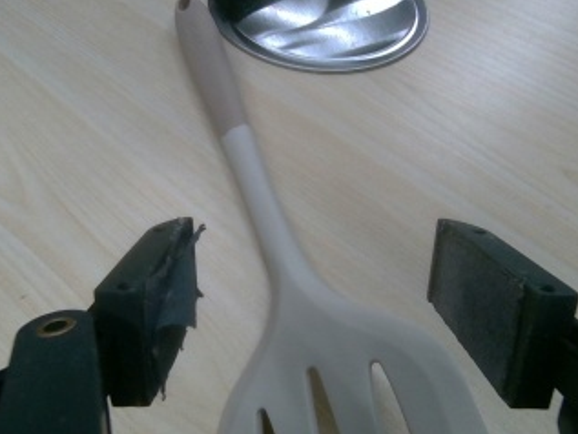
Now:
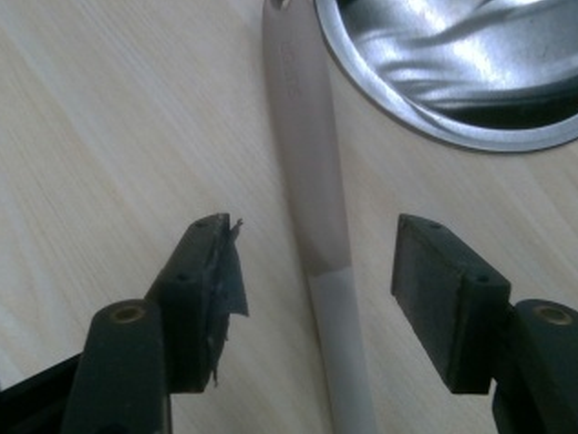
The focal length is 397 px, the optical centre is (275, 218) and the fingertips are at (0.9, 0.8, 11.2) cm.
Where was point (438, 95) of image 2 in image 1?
[304, 47]
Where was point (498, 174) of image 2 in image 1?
[351, 84]
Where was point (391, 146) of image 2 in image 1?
[273, 78]
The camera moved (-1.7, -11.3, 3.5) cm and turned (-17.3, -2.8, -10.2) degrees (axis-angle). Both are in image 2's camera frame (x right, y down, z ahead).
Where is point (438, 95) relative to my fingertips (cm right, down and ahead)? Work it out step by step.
Match in image 1: (304, 47)
Lens distortion: small
With the camera's turn undone = (304, 47) rotated by (17.3, 2.8, 10.2) degrees = (380, -111)
Shift in y = -111 - 95 = -206 px
Pixels from centre = -111 - 218 = -329 px
Depth = (focal length · move down - pixels from centre · move ahead) / shift = (397 · (-11.3) - (-329) · 3.5) / (-206) = (-4486.1 - (-1151.5)) / (-206) = -3334.6 / (-206) = 16.2 cm
Right of the camera = (x - centre x) · depth / focal length = (438 - 275) · 16.2 / 397 = 6.7 cm
Down from the camera = (y - centre y) · depth / focal length = (95 - 218) · 16.2 / 397 = -5.0 cm
Offset = (right, down, depth) - fingertips = (6.7, -5.0, 16.2) - (0.9, 0.8, 11.2) = (5.8, -5.8, 5.0) cm
Is that point where the fingertips would close? no
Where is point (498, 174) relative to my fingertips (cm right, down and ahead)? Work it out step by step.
Match in image 1: (351, 84)
Lens distortion: small
With the camera's turn undone = (351, 84) rotated by (17.3, 2.8, 10.2) degrees = (424, -50)
Shift in y = -50 - 174 = -224 px
Pixels from centre = -50 - 218 = -268 px
Depth = (focal length · move down - pixels from centre · move ahead) / shift = (397 · (-11.3) - (-268) · 3.5) / (-224) = (-4486.1 - (-938)) / (-224) = -3548.1 / (-224) = 15.8 cm
Right of the camera = (x - centre x) · depth / focal length = (498 - 275) · 15.8 / 397 = 8.9 cm
Down from the camera = (y - centre y) · depth / focal length = (174 - 218) · 15.8 / 397 = -1.8 cm
Offset = (right, down, depth) - fingertips = (8.9, -1.8, 15.8) - (0.9, 0.8, 11.2) = (8.0, -2.6, 4.6) cm
Is that point where the fingertips would close? no
